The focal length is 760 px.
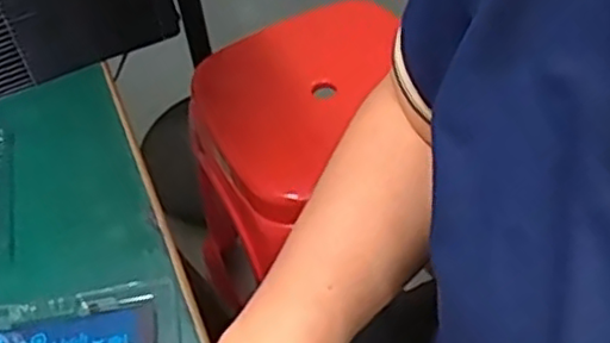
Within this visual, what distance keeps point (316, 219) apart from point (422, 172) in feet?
0.21

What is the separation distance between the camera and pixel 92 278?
47.3cm

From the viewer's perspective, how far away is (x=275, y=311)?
383 mm

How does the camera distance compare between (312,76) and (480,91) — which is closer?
(480,91)

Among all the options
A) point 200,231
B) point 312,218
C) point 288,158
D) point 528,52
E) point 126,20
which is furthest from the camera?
point 200,231

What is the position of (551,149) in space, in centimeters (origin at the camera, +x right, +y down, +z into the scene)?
(8.2, -0.7, 25.8)

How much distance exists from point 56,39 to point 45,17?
0.02 meters

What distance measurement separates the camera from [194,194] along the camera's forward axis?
1.39 metres

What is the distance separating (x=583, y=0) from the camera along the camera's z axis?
0.800 ft

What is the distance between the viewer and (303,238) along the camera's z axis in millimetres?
414

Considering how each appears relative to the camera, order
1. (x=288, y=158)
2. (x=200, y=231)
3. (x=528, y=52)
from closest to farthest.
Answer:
1. (x=528, y=52)
2. (x=288, y=158)
3. (x=200, y=231)

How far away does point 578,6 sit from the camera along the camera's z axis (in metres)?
0.24

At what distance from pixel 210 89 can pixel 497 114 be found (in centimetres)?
66.1

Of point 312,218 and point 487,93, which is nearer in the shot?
point 487,93

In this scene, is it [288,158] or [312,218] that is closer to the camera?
[312,218]

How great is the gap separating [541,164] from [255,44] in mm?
727

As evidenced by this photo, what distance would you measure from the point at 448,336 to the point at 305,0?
2.05 metres

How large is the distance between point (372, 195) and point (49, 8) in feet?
0.99

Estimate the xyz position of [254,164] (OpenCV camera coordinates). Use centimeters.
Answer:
(-5.8, -0.8, 86.8)

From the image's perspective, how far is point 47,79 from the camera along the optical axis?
0.60 meters

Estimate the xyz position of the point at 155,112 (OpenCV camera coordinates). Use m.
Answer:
(-0.302, -0.119, 1.526)

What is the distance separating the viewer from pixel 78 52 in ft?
1.95

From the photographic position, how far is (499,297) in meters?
0.29
